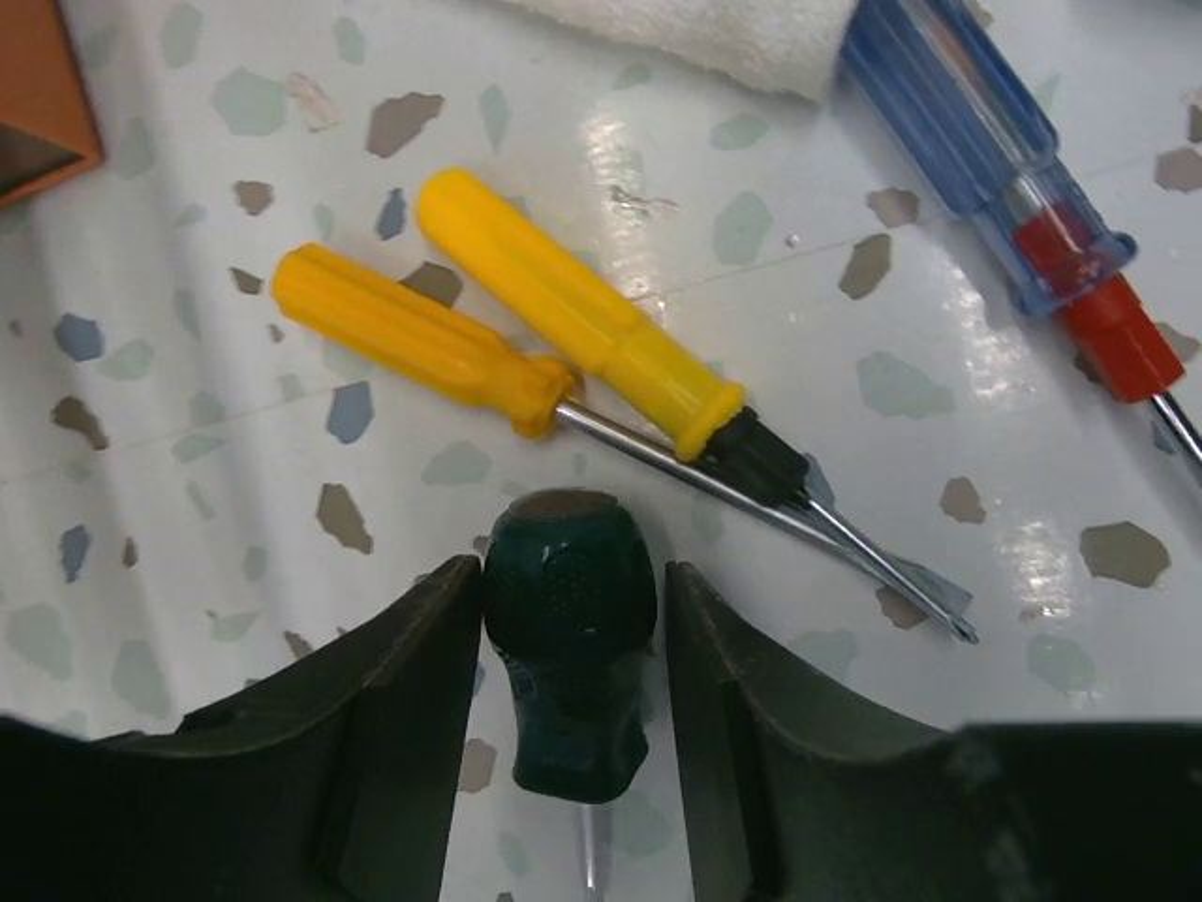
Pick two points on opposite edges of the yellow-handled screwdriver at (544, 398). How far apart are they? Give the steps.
Real span ≈ 15.3 cm
Endpoints: (276, 271), (936, 585)
Span in pixels = sqrt((936 - 276)^2 + (585 - 271)^2) = 731 px
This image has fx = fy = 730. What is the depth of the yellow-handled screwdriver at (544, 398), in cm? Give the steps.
Depth = focal length * real span / span in pixels = 730 * 15.3 / 731 = 15.3 cm
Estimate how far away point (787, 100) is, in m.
0.15
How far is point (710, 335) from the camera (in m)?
0.15
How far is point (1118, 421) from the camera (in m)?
0.14
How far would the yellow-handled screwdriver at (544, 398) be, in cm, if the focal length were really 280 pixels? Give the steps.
Depth = focal length * real span / span in pixels = 280 * 15.3 / 731 = 5.9 cm
